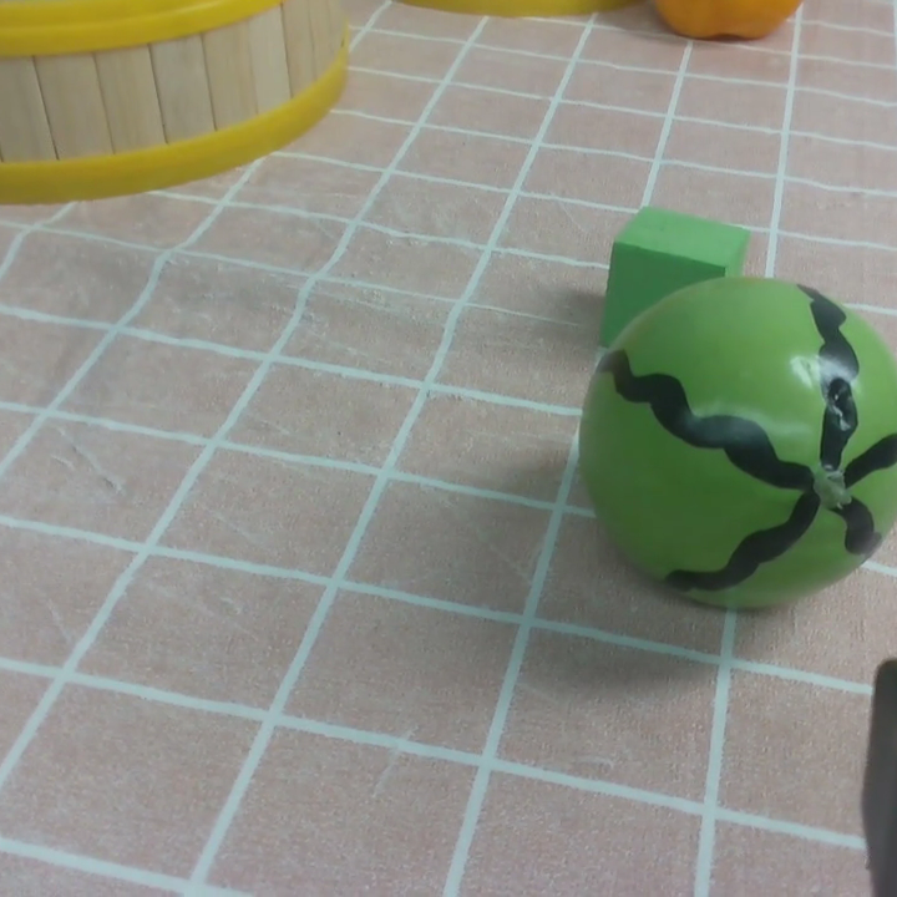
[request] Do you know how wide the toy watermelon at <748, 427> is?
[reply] I'd put it at 7.3 centimetres.
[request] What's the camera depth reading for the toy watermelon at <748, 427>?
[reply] It's 23.1 centimetres away.
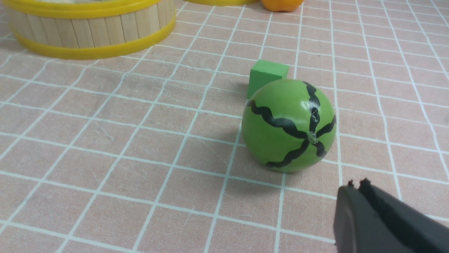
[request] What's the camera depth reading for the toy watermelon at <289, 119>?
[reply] It's 23.1 centimetres away.
